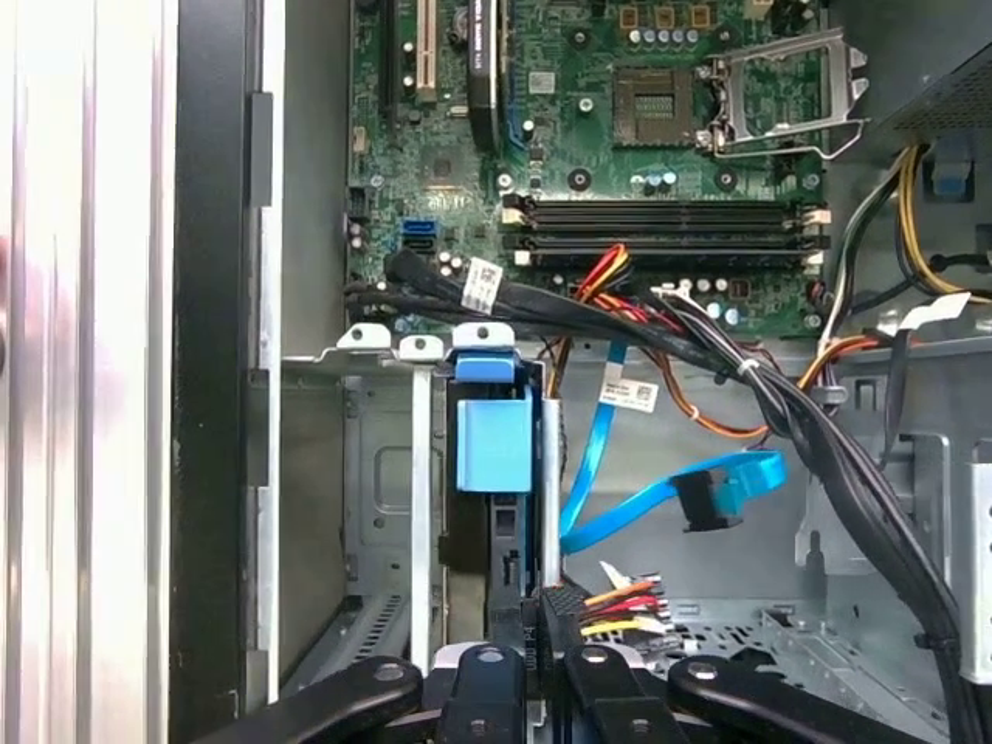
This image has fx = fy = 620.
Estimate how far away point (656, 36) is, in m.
0.317
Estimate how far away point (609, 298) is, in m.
0.270
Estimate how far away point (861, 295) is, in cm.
32.0
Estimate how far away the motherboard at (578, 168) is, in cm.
32.0
